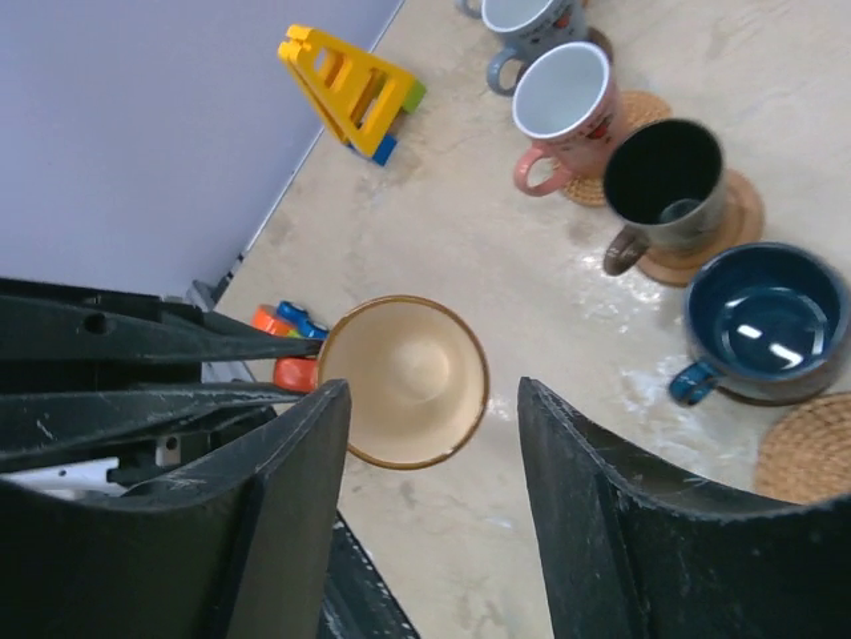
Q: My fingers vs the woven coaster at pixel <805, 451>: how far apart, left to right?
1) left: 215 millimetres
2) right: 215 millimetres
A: 2
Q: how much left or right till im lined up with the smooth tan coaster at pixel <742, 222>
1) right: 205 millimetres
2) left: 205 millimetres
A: 1
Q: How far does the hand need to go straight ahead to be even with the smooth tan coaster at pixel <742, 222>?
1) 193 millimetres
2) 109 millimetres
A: 1
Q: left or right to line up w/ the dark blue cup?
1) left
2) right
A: 2
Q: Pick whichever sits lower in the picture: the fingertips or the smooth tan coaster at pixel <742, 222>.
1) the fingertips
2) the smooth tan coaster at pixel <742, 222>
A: 1
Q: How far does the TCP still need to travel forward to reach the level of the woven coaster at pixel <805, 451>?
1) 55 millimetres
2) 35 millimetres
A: 1
